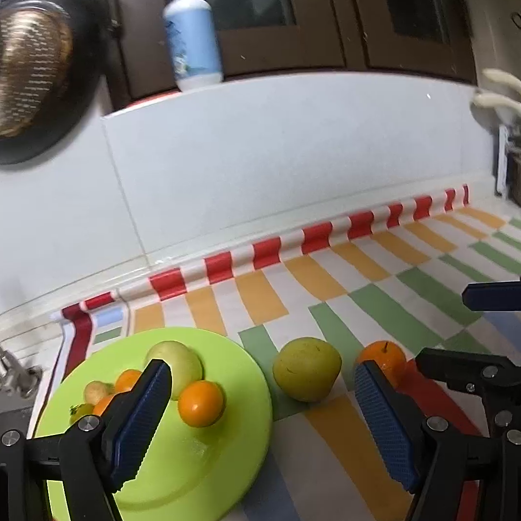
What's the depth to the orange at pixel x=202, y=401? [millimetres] Somewhere near 201 mm.
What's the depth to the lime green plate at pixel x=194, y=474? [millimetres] Somewhere near 175 mm.
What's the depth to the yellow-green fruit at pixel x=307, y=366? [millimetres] Somewhere near 199 mm.
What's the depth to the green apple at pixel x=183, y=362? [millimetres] Somewhere near 227 mm.
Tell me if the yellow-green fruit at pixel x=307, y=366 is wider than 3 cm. Yes.
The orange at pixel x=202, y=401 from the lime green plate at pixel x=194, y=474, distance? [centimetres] 5 cm
